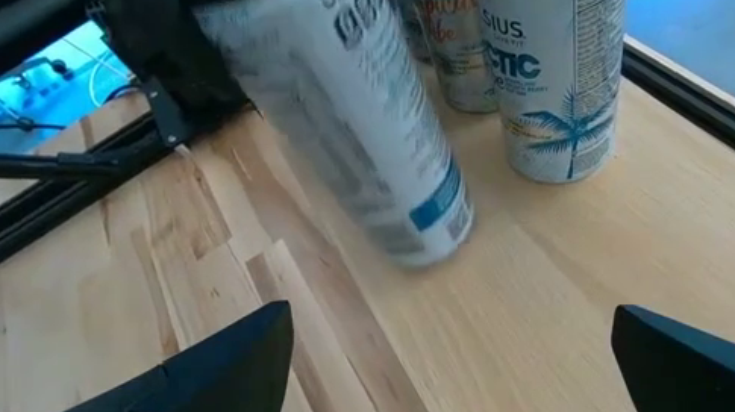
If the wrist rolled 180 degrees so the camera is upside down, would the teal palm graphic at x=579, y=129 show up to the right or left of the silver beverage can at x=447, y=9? left
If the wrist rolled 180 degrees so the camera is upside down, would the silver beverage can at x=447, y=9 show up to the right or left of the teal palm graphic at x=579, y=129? right
